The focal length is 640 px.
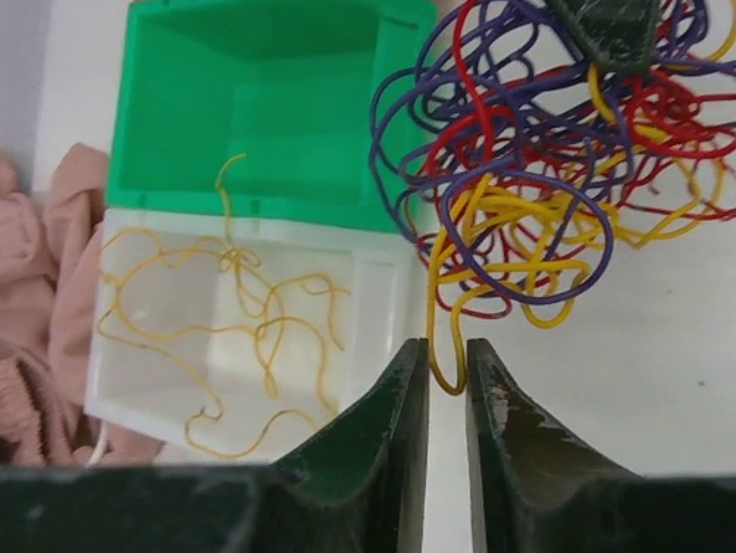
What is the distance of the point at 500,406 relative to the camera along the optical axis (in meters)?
0.10

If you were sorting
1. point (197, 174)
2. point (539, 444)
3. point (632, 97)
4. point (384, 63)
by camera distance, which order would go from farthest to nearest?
1. point (197, 174)
2. point (384, 63)
3. point (632, 97)
4. point (539, 444)

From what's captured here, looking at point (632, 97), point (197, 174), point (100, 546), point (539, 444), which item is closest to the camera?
point (100, 546)

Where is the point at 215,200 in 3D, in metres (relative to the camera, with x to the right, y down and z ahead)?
(-0.075, -0.038, 0.331)

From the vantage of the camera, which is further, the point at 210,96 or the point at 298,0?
the point at 210,96

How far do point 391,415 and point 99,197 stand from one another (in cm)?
43.7

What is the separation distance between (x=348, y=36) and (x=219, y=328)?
20.2cm

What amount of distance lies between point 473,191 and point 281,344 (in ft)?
0.87

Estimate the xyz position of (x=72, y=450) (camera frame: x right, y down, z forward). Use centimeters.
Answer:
(-20.8, 12.4, 48.4)

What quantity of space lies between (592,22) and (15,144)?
0.60 m

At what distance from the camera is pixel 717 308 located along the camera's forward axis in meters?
0.26

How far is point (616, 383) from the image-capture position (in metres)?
0.28

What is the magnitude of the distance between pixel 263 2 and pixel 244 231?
11.9 cm

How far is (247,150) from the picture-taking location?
432mm

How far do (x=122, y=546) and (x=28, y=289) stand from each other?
0.52 m

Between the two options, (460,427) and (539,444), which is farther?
(460,427)

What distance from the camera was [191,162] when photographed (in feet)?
1.38

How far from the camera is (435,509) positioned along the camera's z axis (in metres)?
0.34

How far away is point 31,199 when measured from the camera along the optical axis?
545mm

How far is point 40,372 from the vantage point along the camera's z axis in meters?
0.48

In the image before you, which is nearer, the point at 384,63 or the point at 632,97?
the point at 632,97

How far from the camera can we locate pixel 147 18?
0.39m

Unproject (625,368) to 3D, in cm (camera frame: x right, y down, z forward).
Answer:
(11.8, 4.2, 27.9)
